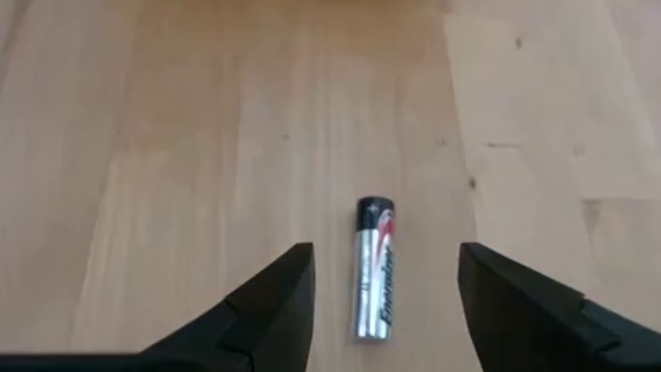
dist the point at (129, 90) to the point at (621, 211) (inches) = 8.1
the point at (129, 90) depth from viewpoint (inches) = 7.2
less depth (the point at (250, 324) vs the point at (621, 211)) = point at (250, 324)
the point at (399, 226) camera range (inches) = 6.6
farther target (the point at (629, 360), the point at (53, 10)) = point at (53, 10)
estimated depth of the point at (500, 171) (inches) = 7.1
